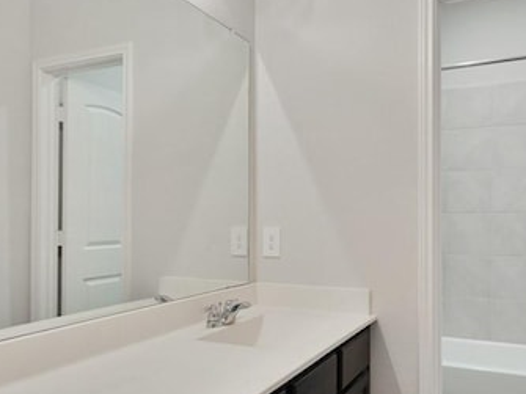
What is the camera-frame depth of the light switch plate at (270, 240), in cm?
220.1
